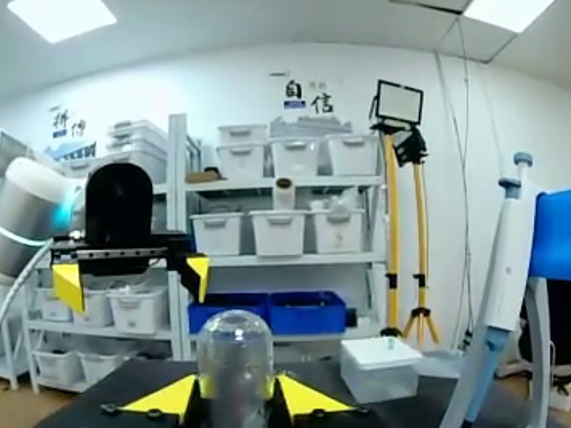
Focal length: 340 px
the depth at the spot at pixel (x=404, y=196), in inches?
Roughly 91.2 inches
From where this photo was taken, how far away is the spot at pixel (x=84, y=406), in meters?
Roughly 0.377 meters
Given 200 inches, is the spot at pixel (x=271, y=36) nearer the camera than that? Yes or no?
Yes
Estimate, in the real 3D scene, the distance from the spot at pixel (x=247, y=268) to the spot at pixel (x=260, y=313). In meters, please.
Roughly 0.673 meters
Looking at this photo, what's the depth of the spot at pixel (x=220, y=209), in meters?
Roughly 2.233 meters
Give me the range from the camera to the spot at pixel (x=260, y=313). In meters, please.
Roughly 1.665 meters
